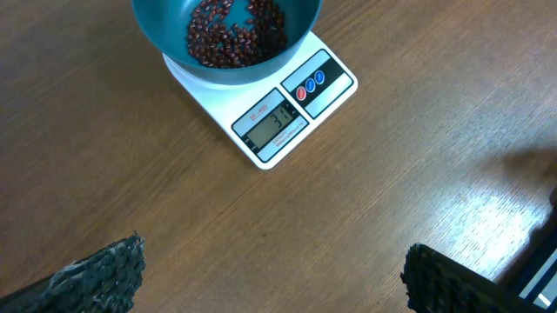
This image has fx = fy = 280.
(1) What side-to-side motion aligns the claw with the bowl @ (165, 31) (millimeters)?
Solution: 112 millimeters left.
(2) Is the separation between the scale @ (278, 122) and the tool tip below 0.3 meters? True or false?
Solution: True.
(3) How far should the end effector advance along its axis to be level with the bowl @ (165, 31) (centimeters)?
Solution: 23.4 centimeters.
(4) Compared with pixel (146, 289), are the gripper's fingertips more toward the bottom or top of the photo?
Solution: Top.
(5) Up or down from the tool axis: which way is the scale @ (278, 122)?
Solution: Down.
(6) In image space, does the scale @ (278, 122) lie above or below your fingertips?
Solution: Above.
